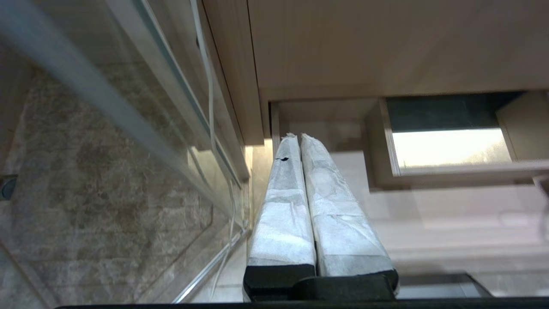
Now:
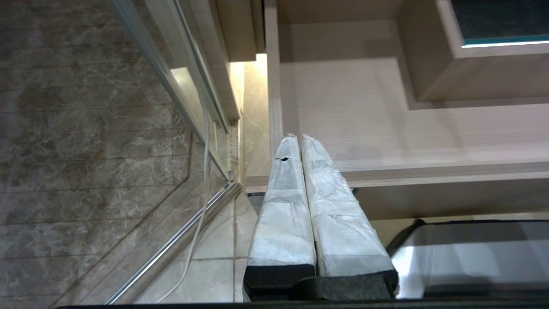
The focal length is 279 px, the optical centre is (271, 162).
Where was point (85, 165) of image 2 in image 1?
[133, 212]
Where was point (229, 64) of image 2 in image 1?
[243, 147]
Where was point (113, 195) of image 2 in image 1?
[155, 236]
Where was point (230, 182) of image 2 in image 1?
[244, 229]
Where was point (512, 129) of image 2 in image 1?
[437, 207]
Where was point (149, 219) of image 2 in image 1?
[183, 255]
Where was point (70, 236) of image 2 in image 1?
[126, 269]
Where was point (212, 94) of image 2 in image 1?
[233, 173]
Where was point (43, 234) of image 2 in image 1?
[106, 267]
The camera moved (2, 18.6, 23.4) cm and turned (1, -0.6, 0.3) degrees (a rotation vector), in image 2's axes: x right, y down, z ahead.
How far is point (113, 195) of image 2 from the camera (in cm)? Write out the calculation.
Match in image 1: (155, 236)
Lens distortion: small
With the camera's turn undone = (155, 236) rotated by (-1, 0.6, -0.3) degrees = (158, 242)
Disparity in y = 242 − 195 = 47 px
Pixels from centre = 242 − 162 = 80 px
Depth = (focal length × move down − pixels from centre × move ahead) / disparity = (279 × 18.6 − 80 × 23.4) / 47 = (5189.4 − 1872) / 47 = 3317.4 / 47 = 70.6 cm
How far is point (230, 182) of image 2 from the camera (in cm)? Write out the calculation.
Match in image 1: (244, 229)
Lens distortion: small
With the camera's turn undone = (244, 229) rotated by (-1, 0.6, -0.3) degrees = (247, 234)
Disparity in y = 234 − 182 = 52 px
Pixels from centre = 234 − 162 = 72 px
Depth = (focal length × move down − pixels from centre × move ahead) / disparity = (279 × 18.6 − 72 × 23.4) / 52 = (5189.4 − 1684.8) / 52 = 3504.6 / 52 = 67.4 cm
